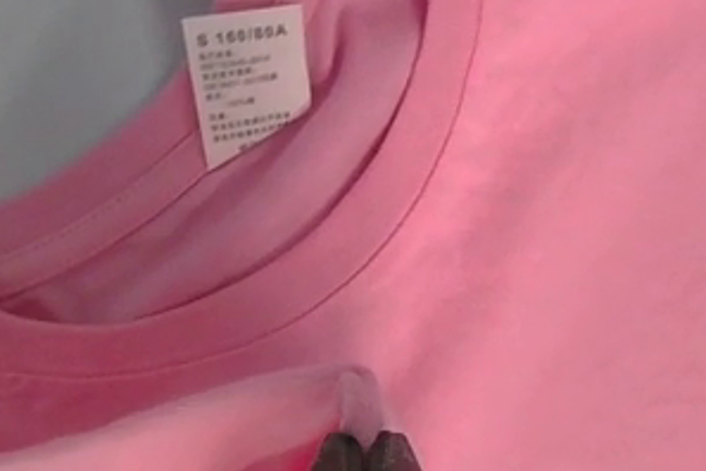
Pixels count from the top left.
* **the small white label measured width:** 30 mm
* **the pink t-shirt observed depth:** 295 mm
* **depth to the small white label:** 245 mm
